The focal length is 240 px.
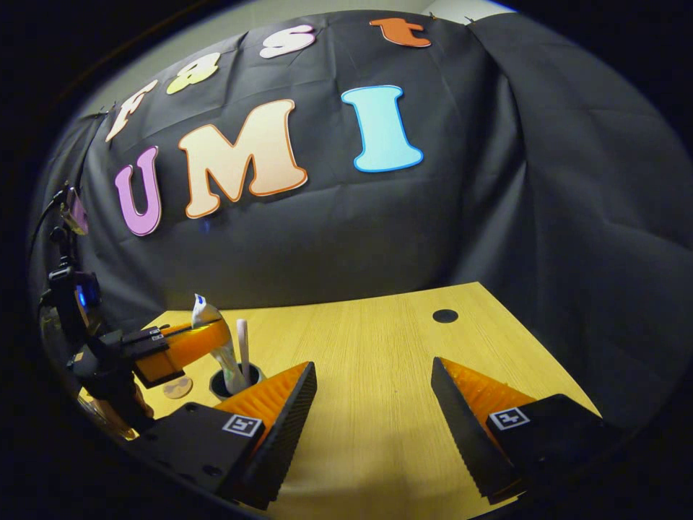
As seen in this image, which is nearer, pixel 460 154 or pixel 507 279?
pixel 460 154

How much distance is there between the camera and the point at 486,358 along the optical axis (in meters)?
0.270

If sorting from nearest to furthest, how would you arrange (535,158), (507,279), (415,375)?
(415,375) → (535,158) → (507,279)

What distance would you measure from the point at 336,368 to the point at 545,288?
575 millimetres

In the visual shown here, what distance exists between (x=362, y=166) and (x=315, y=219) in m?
0.177

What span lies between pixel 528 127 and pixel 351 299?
72.3cm

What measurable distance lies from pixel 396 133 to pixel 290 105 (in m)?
0.288

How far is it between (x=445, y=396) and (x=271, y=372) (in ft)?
1.133

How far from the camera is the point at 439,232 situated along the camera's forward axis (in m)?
0.523

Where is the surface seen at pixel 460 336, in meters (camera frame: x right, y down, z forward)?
(0.193, 0.149, 0.342)

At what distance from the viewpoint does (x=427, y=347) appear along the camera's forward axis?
34.1cm

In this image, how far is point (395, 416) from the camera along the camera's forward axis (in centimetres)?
22.1

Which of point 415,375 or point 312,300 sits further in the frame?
point 312,300

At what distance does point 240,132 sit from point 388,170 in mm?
408

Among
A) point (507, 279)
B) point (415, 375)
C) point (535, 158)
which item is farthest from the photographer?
point (507, 279)

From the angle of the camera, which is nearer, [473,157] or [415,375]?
[415,375]

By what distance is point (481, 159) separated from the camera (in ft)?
1.475

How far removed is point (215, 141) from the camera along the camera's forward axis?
0.474 metres

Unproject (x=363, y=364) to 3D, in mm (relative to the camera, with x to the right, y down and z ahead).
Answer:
(24, 192, 341)

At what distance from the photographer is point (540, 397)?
15.9 centimetres

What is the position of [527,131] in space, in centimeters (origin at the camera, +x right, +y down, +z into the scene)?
(45.2, -39.1, 37.0)

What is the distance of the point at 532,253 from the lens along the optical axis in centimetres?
47.5

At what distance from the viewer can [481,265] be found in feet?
1.740
